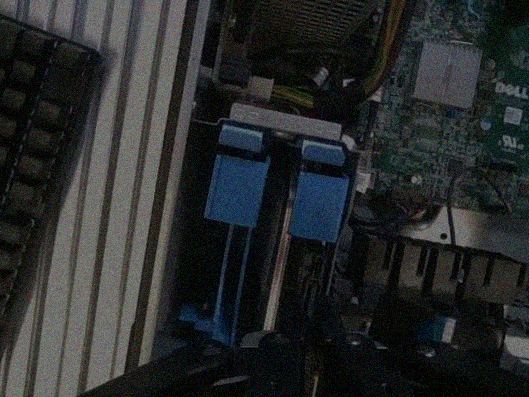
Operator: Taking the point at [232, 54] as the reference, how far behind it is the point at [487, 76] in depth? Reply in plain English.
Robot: Depth difference is 0.100 m.
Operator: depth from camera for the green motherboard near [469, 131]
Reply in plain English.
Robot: The depth is 0.308 m.
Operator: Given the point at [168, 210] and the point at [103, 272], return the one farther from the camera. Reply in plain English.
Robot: The point at [103, 272] is more distant.
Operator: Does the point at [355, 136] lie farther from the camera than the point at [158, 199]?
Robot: Yes.
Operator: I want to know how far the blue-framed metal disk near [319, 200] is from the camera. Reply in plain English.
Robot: 0.171 m or so.
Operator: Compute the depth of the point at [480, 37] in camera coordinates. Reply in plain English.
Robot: It's about 0.300 m away.
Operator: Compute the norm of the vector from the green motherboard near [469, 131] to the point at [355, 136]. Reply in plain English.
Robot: Around 0.114 m, point to point.
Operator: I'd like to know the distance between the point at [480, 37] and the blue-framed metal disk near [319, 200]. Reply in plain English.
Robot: Approximately 0.222 m.
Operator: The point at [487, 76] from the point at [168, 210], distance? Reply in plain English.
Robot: I get 0.266 m.
